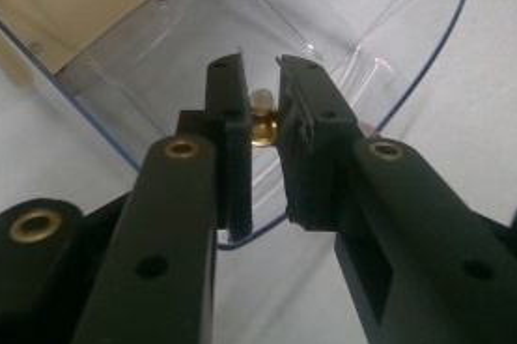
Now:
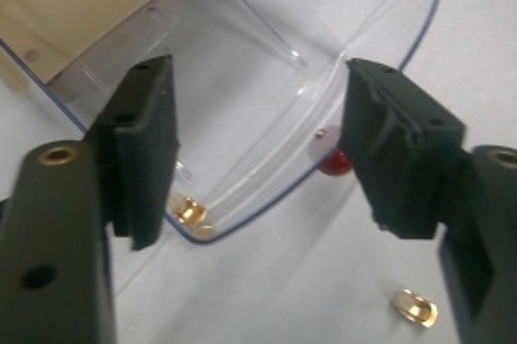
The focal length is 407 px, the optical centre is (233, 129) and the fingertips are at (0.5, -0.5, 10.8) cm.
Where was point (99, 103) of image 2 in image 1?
[106, 98]
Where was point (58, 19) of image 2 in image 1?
[63, 9]
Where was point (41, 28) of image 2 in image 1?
[45, 19]
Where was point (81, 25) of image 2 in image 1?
[87, 15]
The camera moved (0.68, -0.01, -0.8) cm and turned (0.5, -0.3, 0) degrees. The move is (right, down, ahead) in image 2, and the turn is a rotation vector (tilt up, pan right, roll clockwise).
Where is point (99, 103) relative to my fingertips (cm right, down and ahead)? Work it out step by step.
Match in image 1: (106, 98)
Lens distortion: small
Corrected for the turn = (106, 98) rotated by (-0.5, 0.3, 0) degrees = (108, 102)
Disparity in x = 108 - 99 = 9 px, too small to triangulate
Estimated depth ≈ 17.5 cm
Right of the camera = (x - centre x) * depth / focal length = (99 - 233) * 17.5 / 407 = -5.8 cm
Down from the camera = (y - centre y) * depth / focal length = (103 - 129) * 17.5 / 407 = -1.1 cm
From the fingertips = (right, down, depth) - fingertips = (-5.8, -1.1, 17.5) - (0.5, -0.5, 10.8) = (-6.3, -0.6, 6.7) cm
Between the fingers? no
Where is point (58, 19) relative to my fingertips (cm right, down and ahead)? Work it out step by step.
Match in image 1: (63, 9)
Lens distortion: small
Corrected for the turn = (63, 9) rotated by (-0.5, 0.3, 0) degrees = (66, 13)
Disparity in x = 66 - 58 = 8 px, too small to triangulate
Estimated depth ≈ 17.0 cm
Right of the camera = (x - centre x) * depth / focal length = (58 - 233) * 17.0 / 407 = -7.3 cm
Down from the camera = (y - centre y) * depth / focal length = (19 - 129) * 17.0 / 407 = -4.6 cm
From the fingertips = (right, down, depth) - fingertips = (-7.3, -4.6, 17.0) - (0.5, -0.5, 10.8) = (-7.8, -4.1, 6.2) cm
Between the fingers? no
